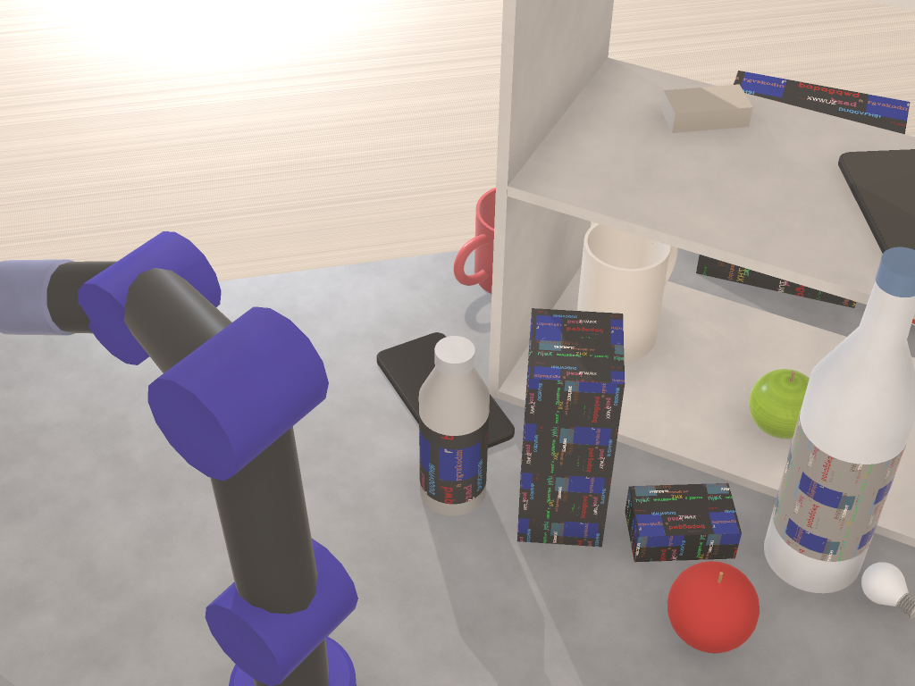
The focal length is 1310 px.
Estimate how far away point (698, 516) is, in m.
1.023
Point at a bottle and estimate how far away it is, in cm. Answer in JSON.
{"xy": [848, 441], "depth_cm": 89.8}
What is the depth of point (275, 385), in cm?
70.3
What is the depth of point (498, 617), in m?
0.993
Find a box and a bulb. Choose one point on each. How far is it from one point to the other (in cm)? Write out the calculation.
Box: at (570, 425), depth ≈ 94.8 cm
Bulb: at (887, 587), depth ≈ 98.4 cm
Offset in the image plane ≈ 27.1 cm
Depth offset = 98.4 - 94.8 = 3.6 cm
Distance = √(offset in the image plane² + depth offset²) = √(27.1² + 3.6²) = 27.3 cm
